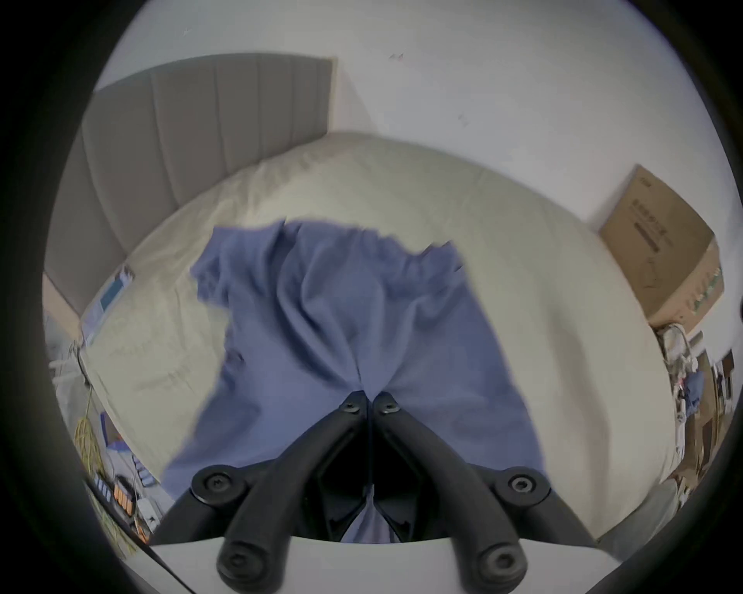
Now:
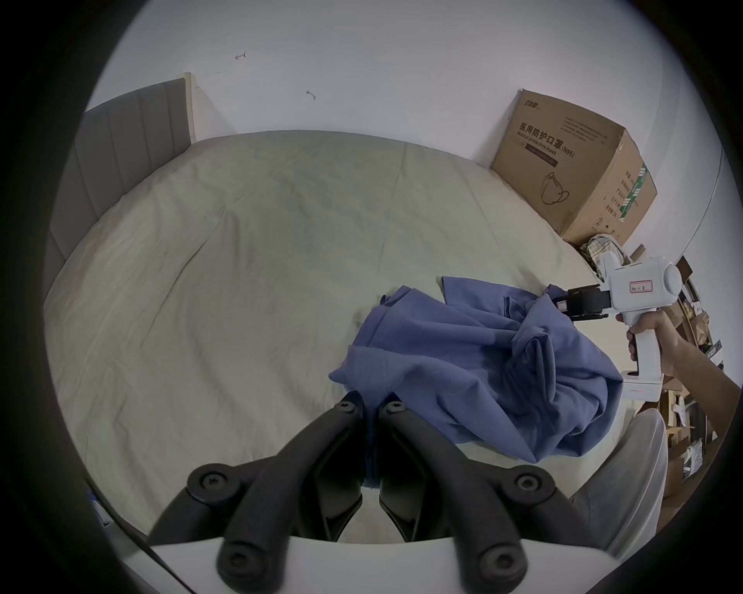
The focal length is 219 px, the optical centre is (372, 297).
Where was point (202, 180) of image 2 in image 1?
[383, 180]
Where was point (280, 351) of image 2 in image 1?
[536, 398]
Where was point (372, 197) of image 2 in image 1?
[550, 261]
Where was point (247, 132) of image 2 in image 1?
[390, 137]
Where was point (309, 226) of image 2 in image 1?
[524, 283]
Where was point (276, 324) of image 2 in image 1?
[530, 375]
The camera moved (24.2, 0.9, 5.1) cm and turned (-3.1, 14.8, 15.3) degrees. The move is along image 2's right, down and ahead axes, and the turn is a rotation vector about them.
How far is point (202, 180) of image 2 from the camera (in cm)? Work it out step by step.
In image 1: (383, 180)
Lens distortion: too large to triangulate
Depth ~ 36.9 cm
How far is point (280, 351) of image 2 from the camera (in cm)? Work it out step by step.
In image 1: (536, 398)
Lens distortion: too large to triangulate
Depth ~ 18.8 cm
